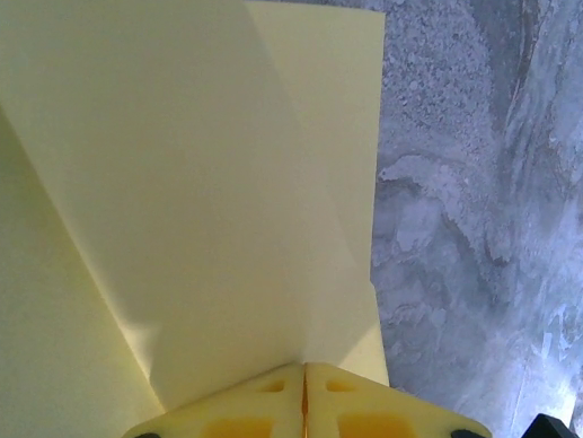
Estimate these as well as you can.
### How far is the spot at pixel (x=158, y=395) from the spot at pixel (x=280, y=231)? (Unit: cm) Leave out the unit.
3.4

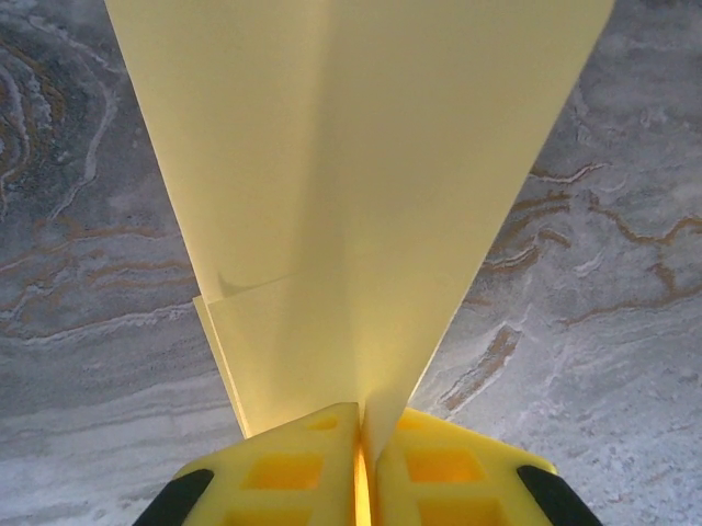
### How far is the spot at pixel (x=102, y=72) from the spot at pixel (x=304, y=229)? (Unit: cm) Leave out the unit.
5.6

